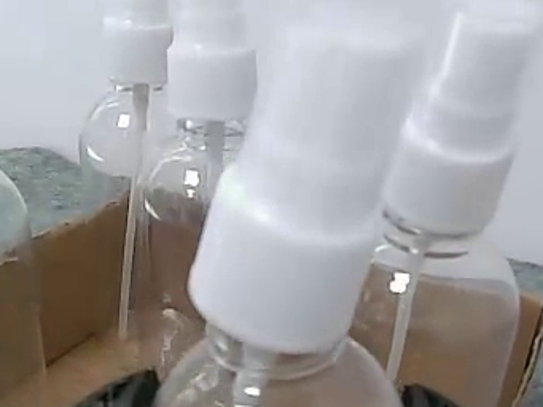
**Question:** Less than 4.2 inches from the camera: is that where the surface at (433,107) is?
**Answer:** No.

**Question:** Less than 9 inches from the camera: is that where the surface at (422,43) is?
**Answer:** No.

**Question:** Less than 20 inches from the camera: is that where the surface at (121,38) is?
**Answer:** Yes.

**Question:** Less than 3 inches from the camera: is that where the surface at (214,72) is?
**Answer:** No.

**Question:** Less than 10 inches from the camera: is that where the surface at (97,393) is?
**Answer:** Yes.

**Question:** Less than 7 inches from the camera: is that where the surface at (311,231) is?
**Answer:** Yes.

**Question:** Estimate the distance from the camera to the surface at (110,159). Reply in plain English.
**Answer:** The surface at (110,159) has a depth from the camera of 9.8 inches.

